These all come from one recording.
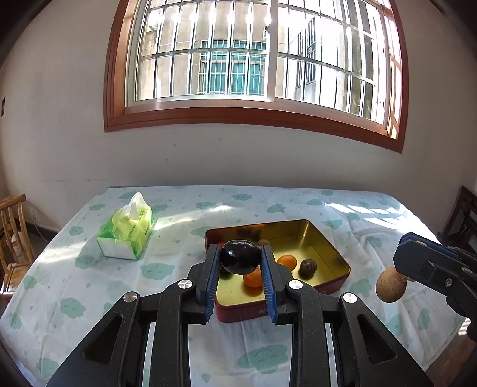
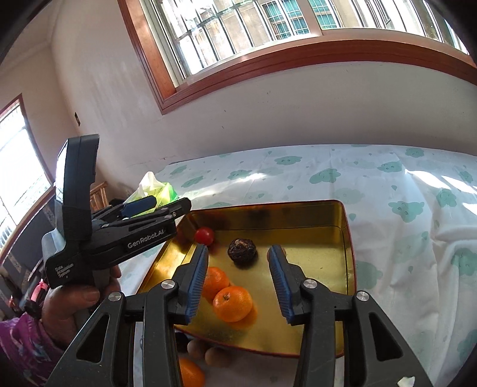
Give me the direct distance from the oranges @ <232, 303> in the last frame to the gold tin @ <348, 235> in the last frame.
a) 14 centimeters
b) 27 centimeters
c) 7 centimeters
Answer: a) 14 centimeters
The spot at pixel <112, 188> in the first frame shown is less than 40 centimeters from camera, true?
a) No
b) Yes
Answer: a) No
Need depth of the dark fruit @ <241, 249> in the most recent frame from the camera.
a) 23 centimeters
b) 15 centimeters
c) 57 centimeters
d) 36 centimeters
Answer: a) 23 centimeters
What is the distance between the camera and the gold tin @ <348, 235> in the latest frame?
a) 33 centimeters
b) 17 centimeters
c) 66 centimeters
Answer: b) 17 centimeters
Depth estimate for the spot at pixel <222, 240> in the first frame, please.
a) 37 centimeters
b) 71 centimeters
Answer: a) 37 centimeters
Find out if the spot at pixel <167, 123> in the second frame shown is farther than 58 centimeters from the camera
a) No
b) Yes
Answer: b) Yes
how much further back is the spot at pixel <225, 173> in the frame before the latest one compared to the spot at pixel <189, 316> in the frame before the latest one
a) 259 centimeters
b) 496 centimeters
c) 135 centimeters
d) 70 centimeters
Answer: d) 70 centimeters
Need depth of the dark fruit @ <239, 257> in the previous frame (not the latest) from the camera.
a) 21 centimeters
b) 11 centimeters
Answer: b) 11 centimeters
